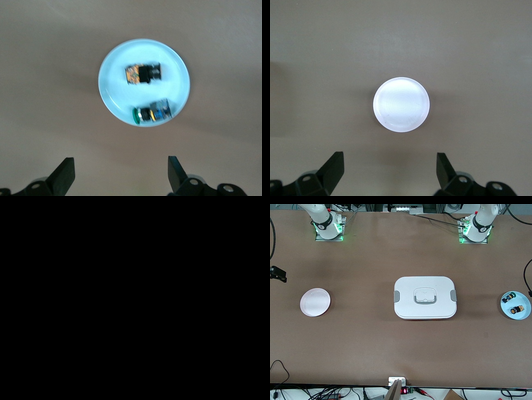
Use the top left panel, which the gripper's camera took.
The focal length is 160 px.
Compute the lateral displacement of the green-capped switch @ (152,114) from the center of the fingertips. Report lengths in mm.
Right: 51 millimeters

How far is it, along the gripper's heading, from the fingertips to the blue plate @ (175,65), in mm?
Approx. 159 millimeters

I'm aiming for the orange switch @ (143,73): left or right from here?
Right

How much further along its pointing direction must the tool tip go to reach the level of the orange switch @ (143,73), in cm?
Approx. 14.3 centimeters

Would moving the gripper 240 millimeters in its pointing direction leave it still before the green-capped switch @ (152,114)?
No

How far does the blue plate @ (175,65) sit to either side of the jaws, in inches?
Right: 3.8 inches

